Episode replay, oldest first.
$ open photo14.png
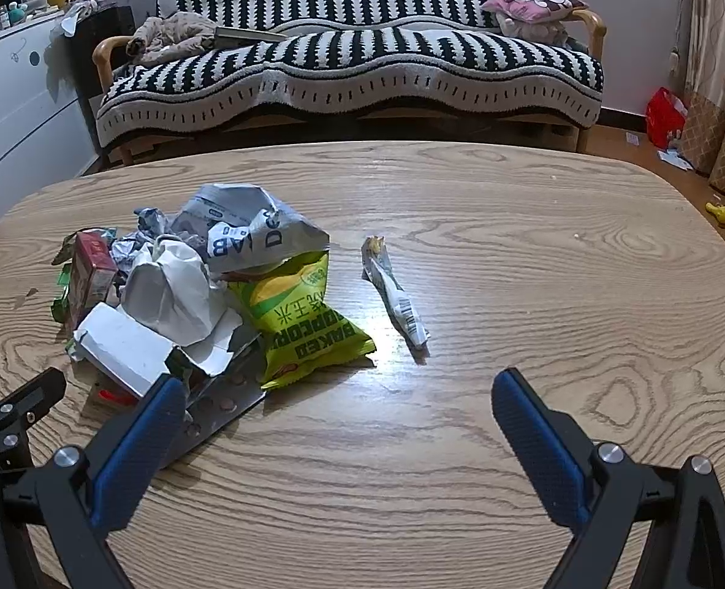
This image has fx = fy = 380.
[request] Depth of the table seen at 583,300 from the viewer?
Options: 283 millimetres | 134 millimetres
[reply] 283 millimetres
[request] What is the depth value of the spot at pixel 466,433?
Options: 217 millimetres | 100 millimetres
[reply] 217 millimetres
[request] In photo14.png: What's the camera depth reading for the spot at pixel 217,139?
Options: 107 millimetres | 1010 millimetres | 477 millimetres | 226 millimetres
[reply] 1010 millimetres
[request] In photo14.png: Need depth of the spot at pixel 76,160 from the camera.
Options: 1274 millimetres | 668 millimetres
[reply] 1274 millimetres
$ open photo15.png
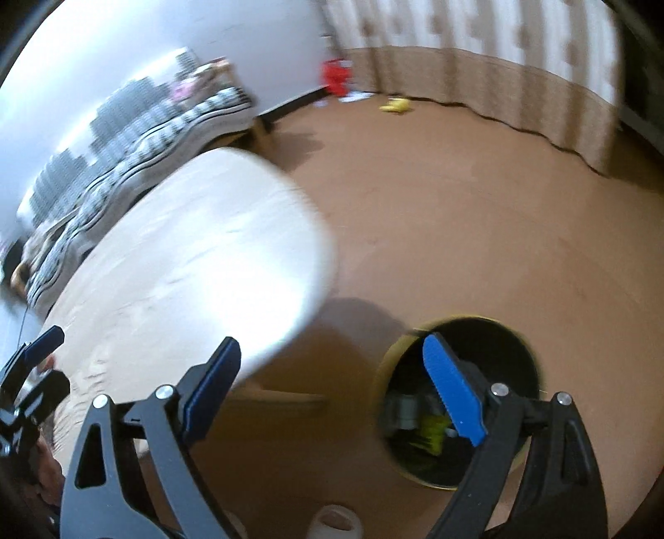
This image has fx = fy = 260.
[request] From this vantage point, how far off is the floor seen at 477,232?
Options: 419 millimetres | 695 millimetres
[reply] 695 millimetres
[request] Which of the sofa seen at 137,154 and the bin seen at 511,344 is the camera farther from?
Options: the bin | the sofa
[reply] the sofa
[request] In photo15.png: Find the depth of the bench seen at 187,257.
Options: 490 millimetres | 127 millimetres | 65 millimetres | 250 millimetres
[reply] 250 millimetres
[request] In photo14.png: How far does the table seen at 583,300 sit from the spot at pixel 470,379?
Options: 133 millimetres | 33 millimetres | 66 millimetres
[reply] 133 millimetres
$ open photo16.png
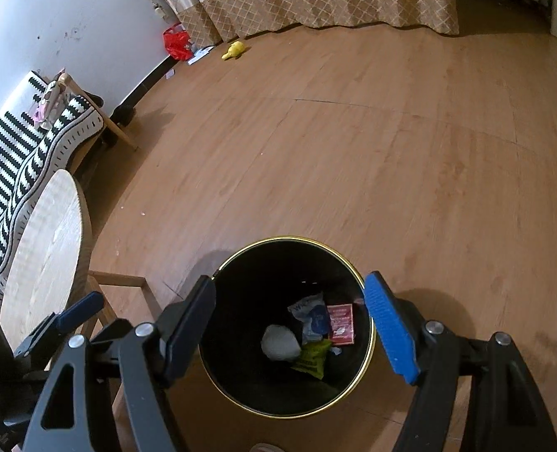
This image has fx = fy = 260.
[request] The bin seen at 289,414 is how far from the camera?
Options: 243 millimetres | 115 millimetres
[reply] 243 millimetres
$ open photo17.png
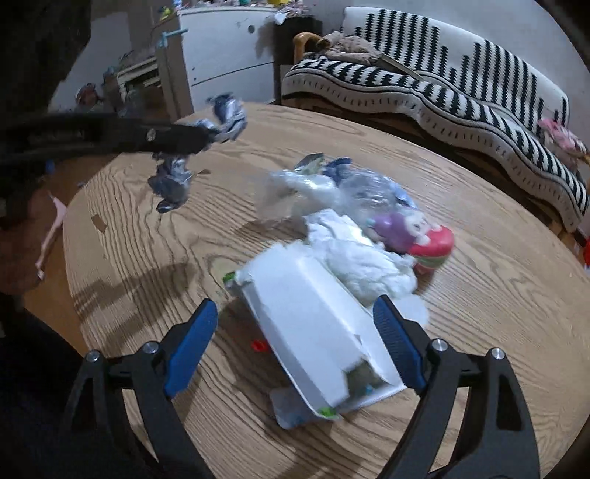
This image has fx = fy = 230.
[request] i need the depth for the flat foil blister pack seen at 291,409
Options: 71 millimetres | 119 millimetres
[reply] 119 millimetres
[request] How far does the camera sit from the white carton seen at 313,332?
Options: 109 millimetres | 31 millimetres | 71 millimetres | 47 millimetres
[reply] 109 millimetres
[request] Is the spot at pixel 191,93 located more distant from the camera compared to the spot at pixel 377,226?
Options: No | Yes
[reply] Yes
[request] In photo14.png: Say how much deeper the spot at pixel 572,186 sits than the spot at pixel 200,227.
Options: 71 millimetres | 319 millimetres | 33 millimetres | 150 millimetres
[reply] 150 millimetres
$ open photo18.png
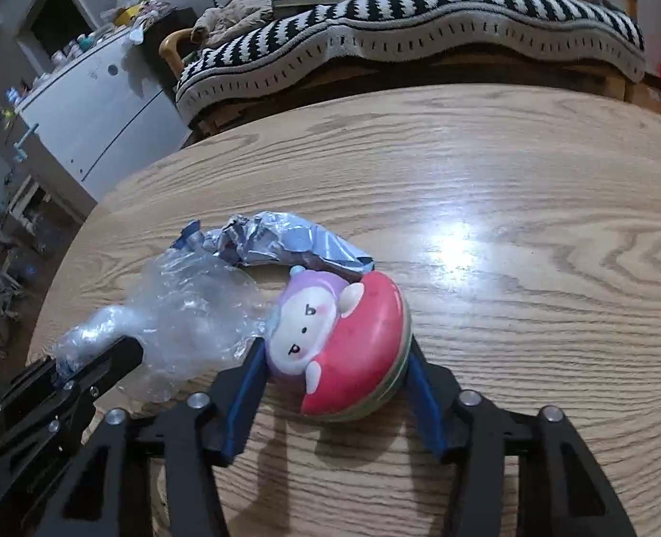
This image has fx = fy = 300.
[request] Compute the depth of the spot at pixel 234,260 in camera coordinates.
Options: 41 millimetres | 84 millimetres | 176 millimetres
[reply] 176 millimetres
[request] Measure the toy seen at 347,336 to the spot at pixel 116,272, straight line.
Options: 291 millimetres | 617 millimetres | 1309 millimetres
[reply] 291 millimetres
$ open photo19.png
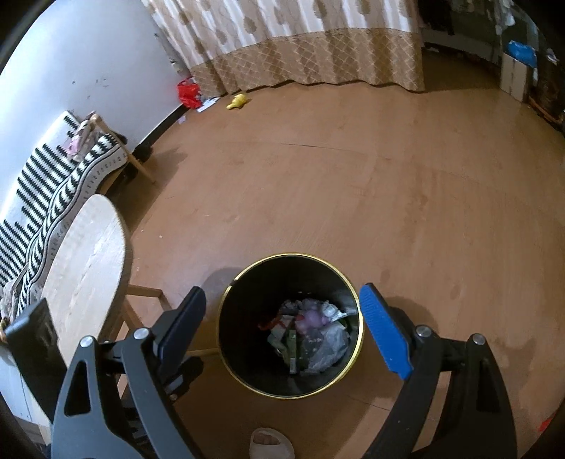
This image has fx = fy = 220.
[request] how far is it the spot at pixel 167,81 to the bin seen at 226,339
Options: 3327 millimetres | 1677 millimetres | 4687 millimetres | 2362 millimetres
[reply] 2362 millimetres
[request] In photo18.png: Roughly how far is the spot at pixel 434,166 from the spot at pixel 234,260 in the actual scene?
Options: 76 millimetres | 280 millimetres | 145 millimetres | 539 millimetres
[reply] 145 millimetres
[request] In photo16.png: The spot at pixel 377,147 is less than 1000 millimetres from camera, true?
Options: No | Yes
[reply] Yes
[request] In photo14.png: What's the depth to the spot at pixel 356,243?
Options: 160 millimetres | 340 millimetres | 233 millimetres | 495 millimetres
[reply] 340 millimetres
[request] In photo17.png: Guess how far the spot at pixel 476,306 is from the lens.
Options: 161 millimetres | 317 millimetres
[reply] 161 millimetres
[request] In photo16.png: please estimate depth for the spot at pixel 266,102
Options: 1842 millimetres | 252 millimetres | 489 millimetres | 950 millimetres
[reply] 950 millimetres
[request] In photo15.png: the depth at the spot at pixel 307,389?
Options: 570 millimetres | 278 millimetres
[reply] 570 millimetres
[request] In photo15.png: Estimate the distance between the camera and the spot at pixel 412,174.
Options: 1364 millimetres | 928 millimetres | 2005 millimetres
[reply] 928 millimetres
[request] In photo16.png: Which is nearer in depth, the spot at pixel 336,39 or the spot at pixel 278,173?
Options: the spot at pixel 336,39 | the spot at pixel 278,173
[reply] the spot at pixel 278,173
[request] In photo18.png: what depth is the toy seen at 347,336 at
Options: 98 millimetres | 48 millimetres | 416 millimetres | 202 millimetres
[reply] 98 millimetres
